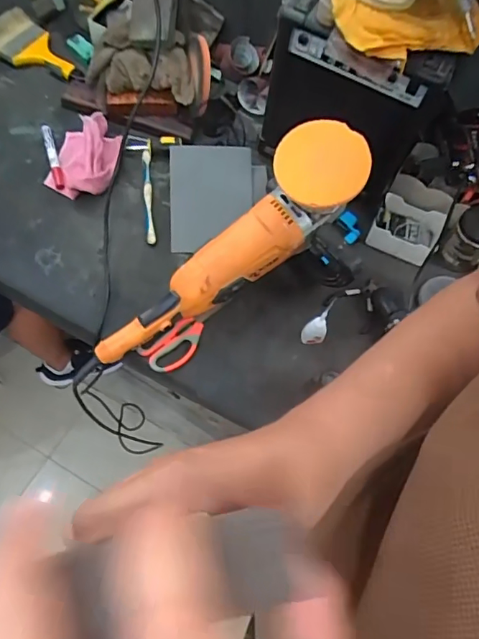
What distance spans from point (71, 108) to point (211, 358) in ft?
1.82

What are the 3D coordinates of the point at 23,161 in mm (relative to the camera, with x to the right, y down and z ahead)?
(-381, -276, 864)

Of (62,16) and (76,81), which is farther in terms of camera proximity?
(62,16)

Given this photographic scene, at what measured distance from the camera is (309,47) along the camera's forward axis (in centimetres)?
70.7

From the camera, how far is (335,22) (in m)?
0.64

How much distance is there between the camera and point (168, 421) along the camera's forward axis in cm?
142.7

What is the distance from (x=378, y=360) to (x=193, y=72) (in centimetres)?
71.3

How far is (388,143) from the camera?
2.588ft

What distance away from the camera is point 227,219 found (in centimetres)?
96.0

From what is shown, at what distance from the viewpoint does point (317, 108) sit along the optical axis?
0.80 metres

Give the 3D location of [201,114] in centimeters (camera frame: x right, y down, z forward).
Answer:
(-6.8, -35.8, 87.9)

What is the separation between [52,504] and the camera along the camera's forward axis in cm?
134.0

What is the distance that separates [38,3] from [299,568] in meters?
1.24

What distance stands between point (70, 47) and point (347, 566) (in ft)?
3.48

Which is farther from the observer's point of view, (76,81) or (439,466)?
(76,81)

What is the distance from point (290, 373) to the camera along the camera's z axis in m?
0.72

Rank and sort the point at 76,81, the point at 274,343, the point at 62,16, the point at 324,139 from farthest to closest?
the point at 62,16
the point at 76,81
the point at 274,343
the point at 324,139

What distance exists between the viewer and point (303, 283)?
2.626ft

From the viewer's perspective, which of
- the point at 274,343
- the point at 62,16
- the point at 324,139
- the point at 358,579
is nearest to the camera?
the point at 358,579

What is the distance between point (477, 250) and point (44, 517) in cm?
128.5

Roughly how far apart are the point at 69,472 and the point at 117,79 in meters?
1.02

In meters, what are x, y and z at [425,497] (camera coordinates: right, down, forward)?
(0.102, 0.098, 0.261)

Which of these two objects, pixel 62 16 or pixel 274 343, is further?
pixel 62 16
